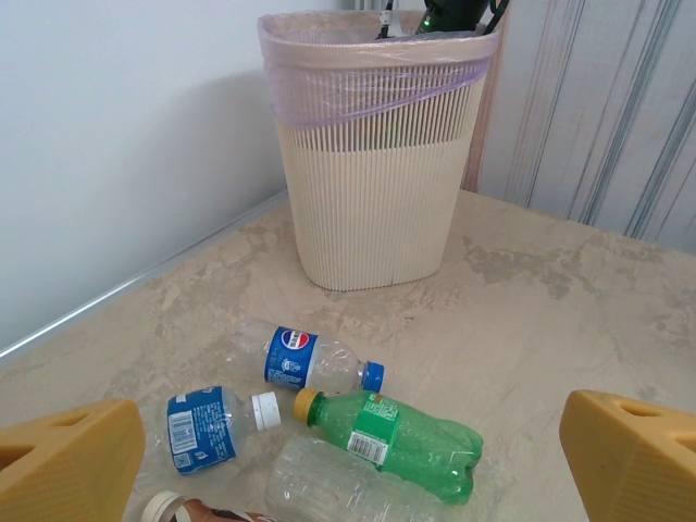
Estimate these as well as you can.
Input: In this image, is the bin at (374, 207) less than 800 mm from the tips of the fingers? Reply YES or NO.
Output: YES
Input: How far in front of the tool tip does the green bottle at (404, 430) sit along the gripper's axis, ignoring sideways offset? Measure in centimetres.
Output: 17.2 cm
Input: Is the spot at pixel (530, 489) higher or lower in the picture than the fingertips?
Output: lower
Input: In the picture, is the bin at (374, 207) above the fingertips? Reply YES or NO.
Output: YES
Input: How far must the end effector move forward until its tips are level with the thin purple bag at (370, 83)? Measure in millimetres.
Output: 353 mm
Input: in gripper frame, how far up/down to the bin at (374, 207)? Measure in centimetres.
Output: 8.8 cm down
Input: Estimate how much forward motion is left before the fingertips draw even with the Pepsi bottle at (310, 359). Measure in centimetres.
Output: 25.1 cm
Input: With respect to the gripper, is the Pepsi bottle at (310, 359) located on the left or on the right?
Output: left
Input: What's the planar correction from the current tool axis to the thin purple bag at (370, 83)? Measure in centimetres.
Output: 2.1 cm right, 4.6 cm up
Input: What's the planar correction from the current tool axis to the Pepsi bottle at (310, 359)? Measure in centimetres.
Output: 3.4 cm left, 19.1 cm down
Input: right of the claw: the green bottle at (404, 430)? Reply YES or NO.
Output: YES
